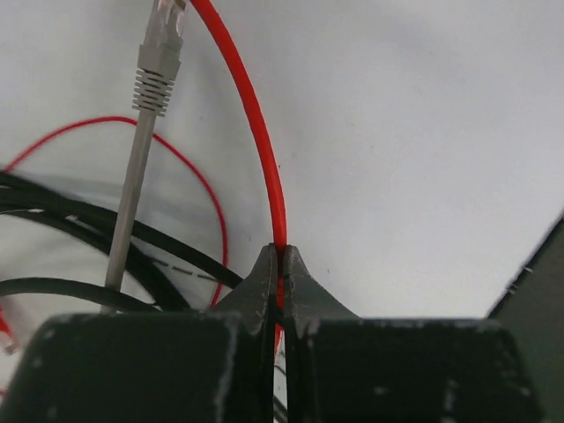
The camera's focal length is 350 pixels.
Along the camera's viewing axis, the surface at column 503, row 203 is 17.2 cm out.
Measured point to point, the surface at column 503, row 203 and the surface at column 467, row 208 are 1.8 cm apart.
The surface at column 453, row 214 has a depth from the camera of 17.4 cm.
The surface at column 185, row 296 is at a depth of 18.5 cm.
